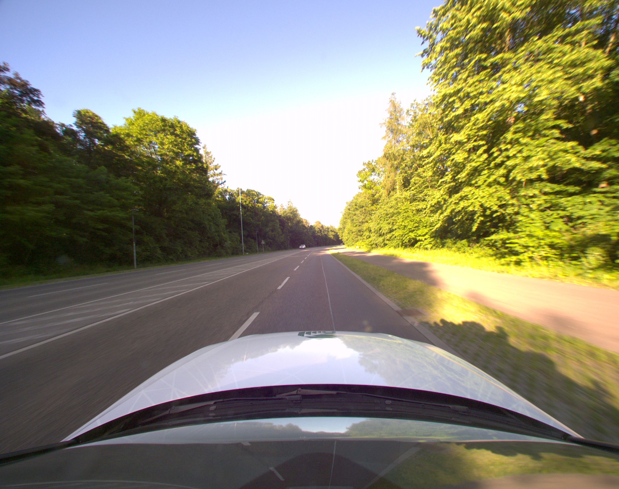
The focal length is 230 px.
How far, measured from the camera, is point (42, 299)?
25.8 feet

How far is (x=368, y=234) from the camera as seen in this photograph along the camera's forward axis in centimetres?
4435

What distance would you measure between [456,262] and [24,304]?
17.9 metres

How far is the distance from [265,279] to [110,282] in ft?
26.2

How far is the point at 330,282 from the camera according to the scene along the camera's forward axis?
936 centimetres

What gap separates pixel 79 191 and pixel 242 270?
13859 mm

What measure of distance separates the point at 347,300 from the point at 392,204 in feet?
72.1

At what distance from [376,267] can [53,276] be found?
69.5ft

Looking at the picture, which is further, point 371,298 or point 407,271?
point 407,271

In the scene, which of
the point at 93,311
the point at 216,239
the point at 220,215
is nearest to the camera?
the point at 93,311

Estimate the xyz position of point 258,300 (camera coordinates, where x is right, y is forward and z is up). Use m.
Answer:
(-1.59, 6.62, -1.61)

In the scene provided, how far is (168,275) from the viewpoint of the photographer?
1383 centimetres

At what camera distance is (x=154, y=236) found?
2513cm

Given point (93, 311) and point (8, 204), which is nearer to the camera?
point (93, 311)

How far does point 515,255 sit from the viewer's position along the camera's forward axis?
32.3 ft

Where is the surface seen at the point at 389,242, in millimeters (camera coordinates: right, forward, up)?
(10074, 30733, 107)

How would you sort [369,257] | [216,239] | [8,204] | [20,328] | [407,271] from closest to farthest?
[20,328], [407,271], [8,204], [369,257], [216,239]

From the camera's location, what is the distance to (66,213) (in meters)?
15.8

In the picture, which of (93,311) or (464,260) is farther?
(464,260)

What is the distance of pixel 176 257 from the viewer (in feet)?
92.9

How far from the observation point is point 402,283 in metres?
8.26

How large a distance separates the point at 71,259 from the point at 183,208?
1038 centimetres

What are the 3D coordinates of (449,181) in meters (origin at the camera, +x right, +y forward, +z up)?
(7.96, 13.61, 3.56)
